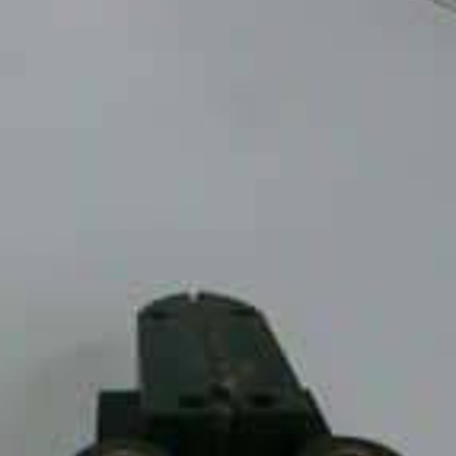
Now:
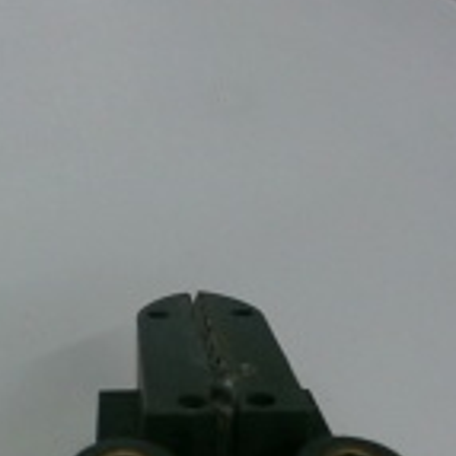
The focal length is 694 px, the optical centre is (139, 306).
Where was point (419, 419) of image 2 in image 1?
[418, 406]
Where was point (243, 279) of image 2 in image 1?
[246, 273]
